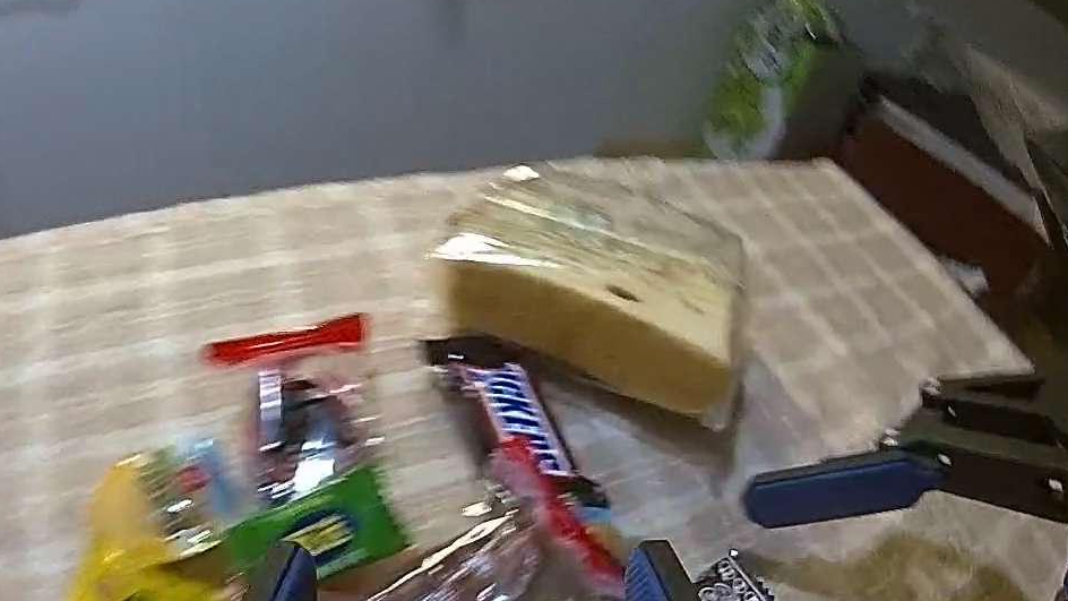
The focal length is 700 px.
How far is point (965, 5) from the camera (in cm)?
87.3
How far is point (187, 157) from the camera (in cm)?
67.9
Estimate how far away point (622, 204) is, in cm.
26.2
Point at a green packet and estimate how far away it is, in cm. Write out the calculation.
Pixel: (349, 525)
Opposite edges: (299, 499), (330, 575)
Size in the image = sqrt((330 - 299)^2 + (575 - 499)^2) = 82 px
Physical size: about 2.1 cm
Distance = focal length * physical size / size in the image = 700 * 2.1 / 82 = 17.9 cm
